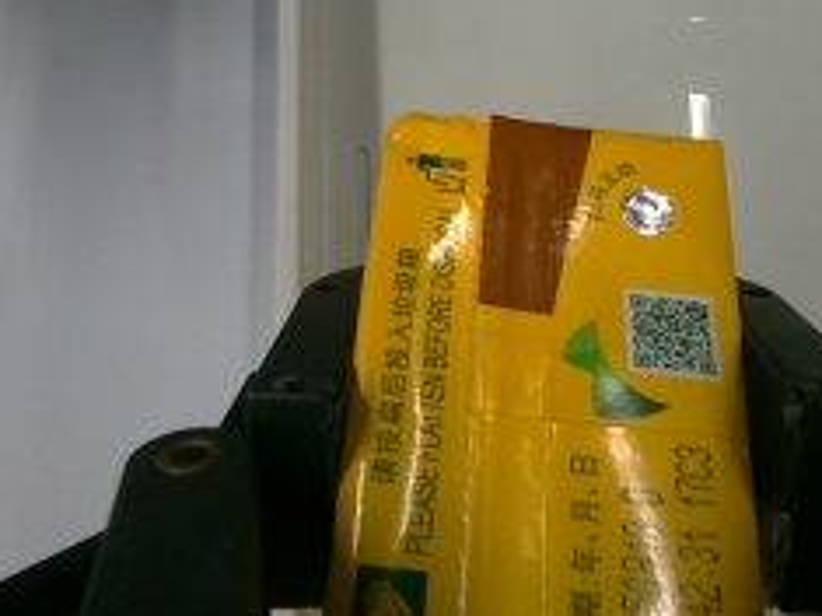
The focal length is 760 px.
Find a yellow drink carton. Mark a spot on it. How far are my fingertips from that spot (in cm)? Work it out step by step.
Where the fingertips would meet: at (517, 314), depth ~ 11.2 cm
Yellow drink carton: at (547, 526), depth ~ 7.1 cm
Forward = object depth - fingertip depth = 7.1 - 11.2 = -4.1 cm
Right of the fingertips ~ 0.0 cm
Down from the fingertips ~ 1.8 cm
Straight-line distance = sqrt(forward**2 + right**2 + down**2) = sqrt((-4.1)**2 + 0.0**2 + 1.8**2) = 4.5 cm
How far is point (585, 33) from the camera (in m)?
0.219
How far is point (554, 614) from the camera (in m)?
0.069
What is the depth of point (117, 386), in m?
0.190
